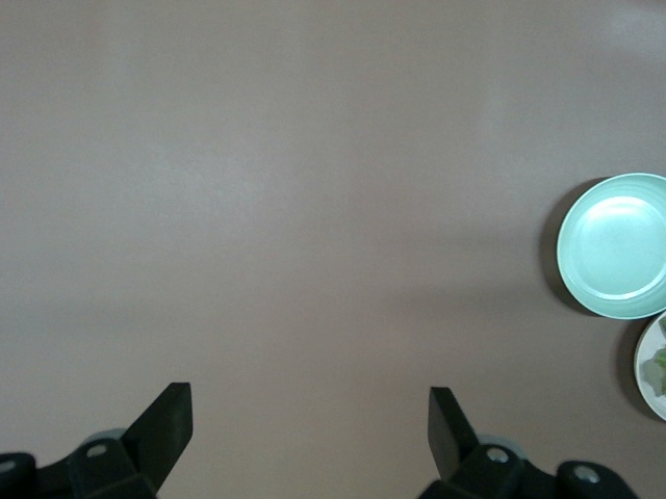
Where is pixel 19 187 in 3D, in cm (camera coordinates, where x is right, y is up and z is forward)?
(-45.5, 9.5, 57.3)

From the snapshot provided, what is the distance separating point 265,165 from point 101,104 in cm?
24.5

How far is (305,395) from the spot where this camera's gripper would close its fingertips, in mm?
459

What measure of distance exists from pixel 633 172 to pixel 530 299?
22.4 centimetres

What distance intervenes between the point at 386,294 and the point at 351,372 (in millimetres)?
127

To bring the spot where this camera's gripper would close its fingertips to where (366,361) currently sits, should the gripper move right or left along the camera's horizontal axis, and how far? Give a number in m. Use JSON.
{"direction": "right", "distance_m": 0.055}

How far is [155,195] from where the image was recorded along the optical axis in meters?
0.570

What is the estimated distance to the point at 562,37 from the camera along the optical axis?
534mm

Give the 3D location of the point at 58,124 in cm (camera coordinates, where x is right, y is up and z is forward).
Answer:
(-39.0, 18.2, 56.2)

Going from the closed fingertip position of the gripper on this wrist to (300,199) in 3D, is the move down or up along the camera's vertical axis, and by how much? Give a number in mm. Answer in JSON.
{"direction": "up", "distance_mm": 139}

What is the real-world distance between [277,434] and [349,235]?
0.318 meters

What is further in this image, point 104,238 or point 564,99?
point 104,238

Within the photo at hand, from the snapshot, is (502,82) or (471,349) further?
(471,349)

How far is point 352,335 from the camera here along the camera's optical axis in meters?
0.586

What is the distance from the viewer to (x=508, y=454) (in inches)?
4.17

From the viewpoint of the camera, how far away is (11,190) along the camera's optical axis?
574 millimetres

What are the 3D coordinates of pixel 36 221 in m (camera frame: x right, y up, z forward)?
(-0.433, 0.046, 0.578)

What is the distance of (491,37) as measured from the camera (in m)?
0.536

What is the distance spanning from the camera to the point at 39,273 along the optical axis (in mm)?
587

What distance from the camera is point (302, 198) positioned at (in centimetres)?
56.6

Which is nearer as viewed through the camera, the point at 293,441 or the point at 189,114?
the point at 189,114

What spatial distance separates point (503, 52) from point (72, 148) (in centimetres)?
61.0

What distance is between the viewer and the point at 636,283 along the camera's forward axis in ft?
1.842

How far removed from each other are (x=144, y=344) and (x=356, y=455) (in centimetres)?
35.9

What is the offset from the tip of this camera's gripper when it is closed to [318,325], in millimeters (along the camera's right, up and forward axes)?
(-15, -42, 421)
